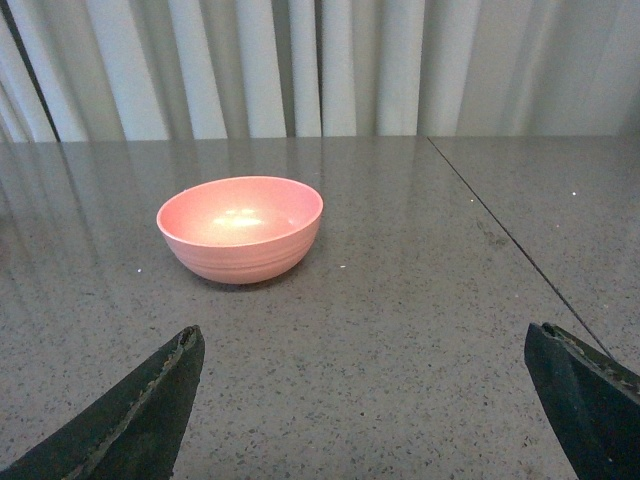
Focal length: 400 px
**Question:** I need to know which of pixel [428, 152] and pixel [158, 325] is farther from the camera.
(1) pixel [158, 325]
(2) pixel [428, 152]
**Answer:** 2

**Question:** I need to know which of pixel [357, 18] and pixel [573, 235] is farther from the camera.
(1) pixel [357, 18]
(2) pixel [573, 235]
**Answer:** 1

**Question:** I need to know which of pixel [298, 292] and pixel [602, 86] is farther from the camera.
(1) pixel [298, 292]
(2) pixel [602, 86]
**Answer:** 2

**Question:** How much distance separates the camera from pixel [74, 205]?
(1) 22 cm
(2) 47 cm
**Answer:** 2

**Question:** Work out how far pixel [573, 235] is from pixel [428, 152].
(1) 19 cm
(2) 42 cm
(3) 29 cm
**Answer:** 3

